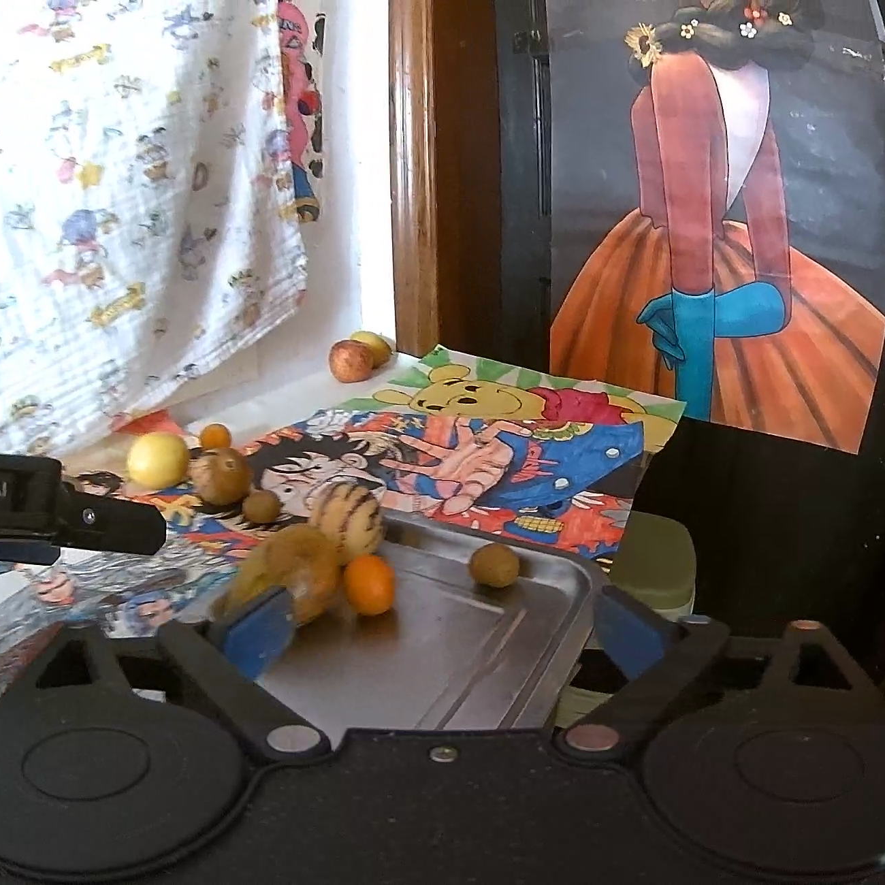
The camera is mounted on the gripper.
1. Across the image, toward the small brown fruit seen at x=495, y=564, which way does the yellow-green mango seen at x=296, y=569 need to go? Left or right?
right
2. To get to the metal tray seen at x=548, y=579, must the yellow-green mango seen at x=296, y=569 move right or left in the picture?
right
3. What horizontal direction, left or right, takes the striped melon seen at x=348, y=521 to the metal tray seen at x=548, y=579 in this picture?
right
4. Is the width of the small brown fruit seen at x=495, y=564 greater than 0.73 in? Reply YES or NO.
YES
